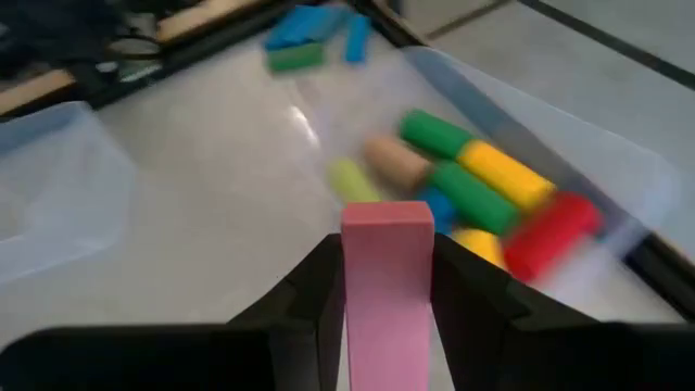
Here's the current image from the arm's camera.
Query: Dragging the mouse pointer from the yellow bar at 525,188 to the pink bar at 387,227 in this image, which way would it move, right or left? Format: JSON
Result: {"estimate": "left"}
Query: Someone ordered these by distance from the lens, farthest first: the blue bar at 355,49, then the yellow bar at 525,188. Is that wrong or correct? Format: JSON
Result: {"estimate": "correct"}
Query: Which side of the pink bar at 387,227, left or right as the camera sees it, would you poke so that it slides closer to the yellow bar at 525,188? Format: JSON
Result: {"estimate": "left"}
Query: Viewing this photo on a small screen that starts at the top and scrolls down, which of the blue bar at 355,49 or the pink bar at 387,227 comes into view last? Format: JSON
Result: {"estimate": "the pink bar"}
